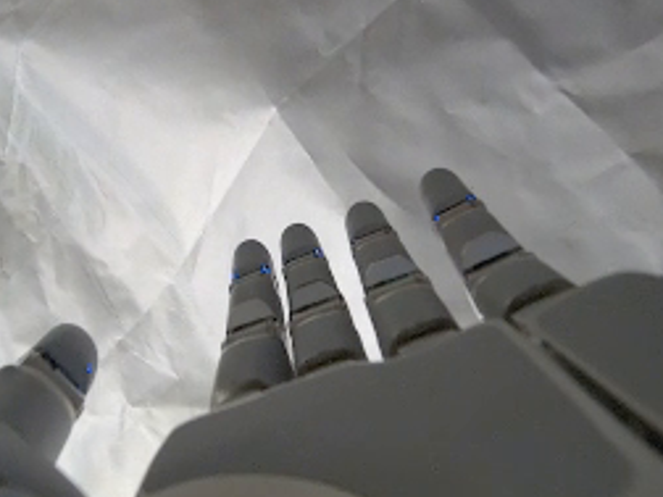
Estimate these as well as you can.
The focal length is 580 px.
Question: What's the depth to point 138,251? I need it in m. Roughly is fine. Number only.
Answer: 0.50

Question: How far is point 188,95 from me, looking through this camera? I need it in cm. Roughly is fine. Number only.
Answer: 42

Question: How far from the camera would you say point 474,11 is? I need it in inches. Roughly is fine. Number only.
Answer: 15

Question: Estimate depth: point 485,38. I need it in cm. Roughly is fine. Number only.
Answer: 37

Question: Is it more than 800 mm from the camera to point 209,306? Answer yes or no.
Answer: no

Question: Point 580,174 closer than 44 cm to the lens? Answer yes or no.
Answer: yes

